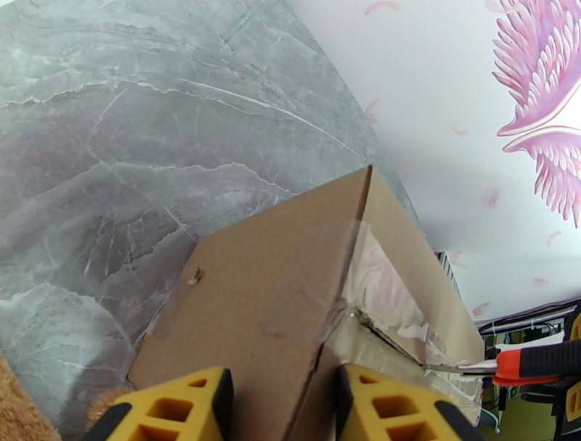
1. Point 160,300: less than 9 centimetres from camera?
No.
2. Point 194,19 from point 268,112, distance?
Around 16.2 centimetres.
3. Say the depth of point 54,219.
Around 16.7 centimetres.
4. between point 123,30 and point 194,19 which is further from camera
Point 194,19.
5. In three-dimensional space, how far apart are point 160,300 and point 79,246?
Around 7.4 centimetres.
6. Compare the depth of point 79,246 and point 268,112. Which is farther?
Point 268,112.
